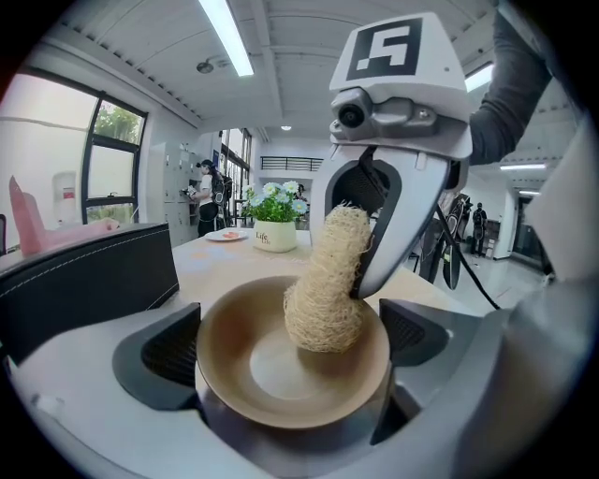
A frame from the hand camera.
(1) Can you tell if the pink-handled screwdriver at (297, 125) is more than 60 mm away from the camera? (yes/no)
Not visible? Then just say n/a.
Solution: n/a
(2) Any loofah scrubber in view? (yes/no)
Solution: Yes.
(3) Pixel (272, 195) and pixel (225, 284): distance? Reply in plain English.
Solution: Approximately 221 mm.
